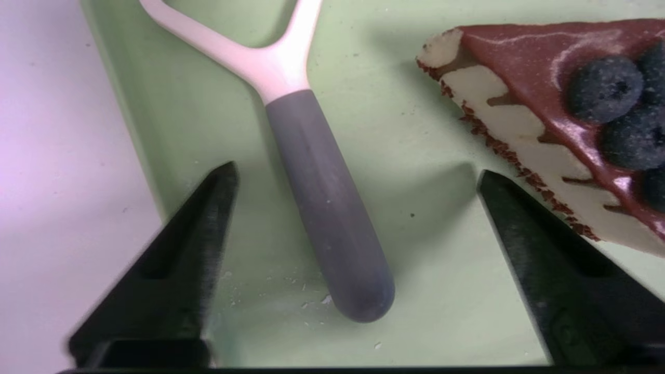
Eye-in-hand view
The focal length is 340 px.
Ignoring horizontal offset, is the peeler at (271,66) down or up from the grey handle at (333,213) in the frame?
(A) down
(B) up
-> B
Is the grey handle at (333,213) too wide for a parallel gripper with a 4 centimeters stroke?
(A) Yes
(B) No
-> B
